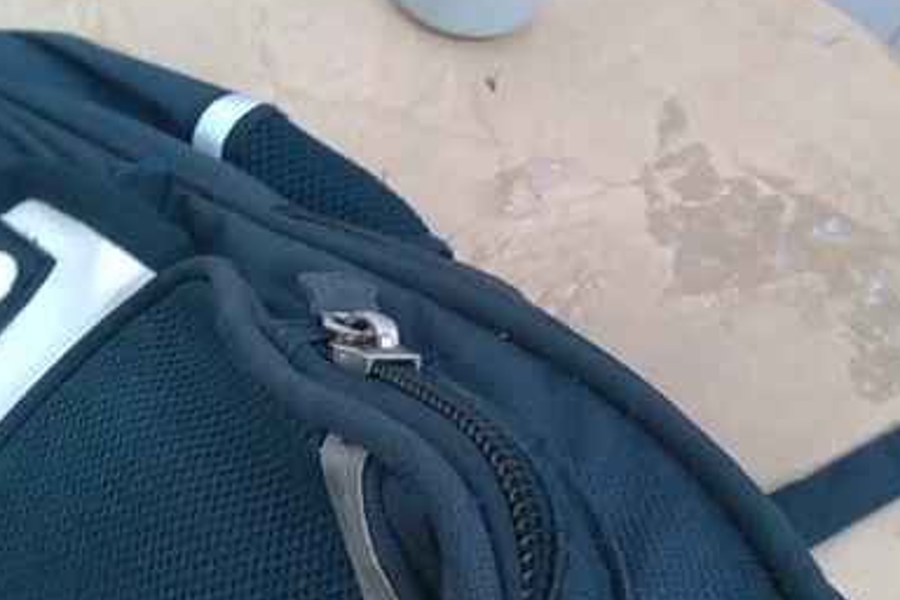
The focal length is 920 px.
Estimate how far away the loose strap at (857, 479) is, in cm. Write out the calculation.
True span ≈ 2.3 cm
Edge pixels: (844, 456), (875, 511)
Span in the image = √((875 − 844)² + (511 − 456)²) = 63 px
Depth = focal length × true span / span in the image = 920 × 2.3 / 63 = 33.6 cm
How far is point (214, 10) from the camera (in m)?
0.413
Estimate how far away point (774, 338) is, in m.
0.372
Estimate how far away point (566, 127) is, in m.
0.415
